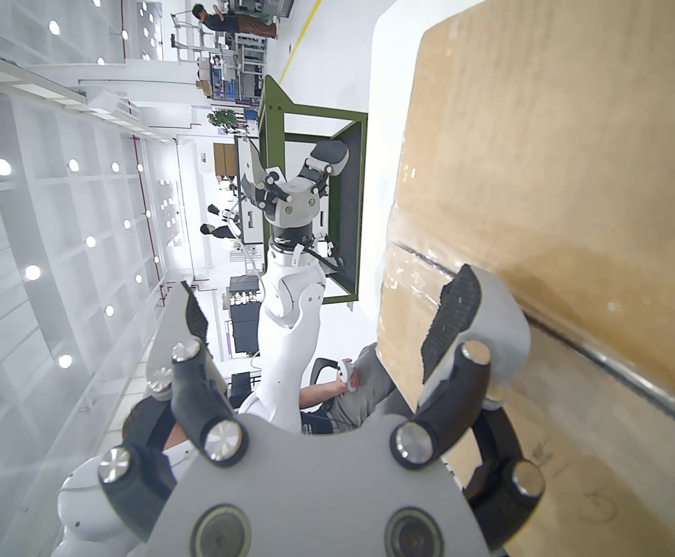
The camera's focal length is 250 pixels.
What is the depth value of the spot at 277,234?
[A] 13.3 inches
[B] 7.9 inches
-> [A]
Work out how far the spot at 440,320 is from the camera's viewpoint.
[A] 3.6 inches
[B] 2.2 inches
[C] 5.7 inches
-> [A]
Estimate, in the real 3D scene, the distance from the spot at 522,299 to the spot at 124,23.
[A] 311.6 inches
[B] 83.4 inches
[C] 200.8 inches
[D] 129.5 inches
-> [A]
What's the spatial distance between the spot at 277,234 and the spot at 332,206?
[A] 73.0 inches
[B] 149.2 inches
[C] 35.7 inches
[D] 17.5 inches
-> [C]
